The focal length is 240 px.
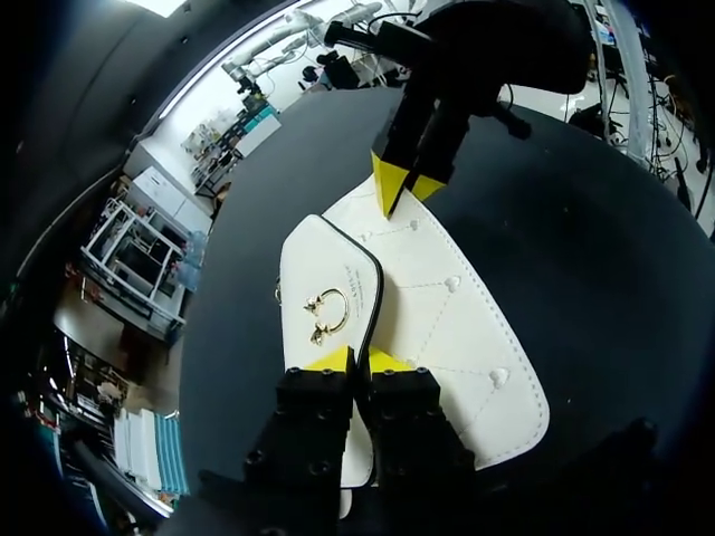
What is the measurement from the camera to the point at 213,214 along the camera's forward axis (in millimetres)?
4506

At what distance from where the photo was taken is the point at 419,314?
10.5 centimetres

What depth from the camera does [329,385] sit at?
77mm

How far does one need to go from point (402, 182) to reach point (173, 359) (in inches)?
140.68

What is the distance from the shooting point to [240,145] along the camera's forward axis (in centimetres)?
122.1

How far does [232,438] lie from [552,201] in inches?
14.93

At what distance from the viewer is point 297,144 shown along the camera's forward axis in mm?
618

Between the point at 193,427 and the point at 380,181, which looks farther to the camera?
the point at 193,427

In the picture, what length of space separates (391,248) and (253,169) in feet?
2.88

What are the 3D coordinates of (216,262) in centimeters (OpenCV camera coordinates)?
(-31.1, -0.6, 45.5)

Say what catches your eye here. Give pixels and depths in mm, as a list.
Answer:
- gold clasp [325, 314]: 133 mm

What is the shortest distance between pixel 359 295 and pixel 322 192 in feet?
0.84

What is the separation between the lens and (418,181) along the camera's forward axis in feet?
0.46

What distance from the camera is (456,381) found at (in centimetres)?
8.3

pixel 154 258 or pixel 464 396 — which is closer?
pixel 464 396

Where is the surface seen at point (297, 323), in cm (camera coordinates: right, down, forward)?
(-3.9, 3.8, 14.8)

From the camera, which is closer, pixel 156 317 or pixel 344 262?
pixel 344 262

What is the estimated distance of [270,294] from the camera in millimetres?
269
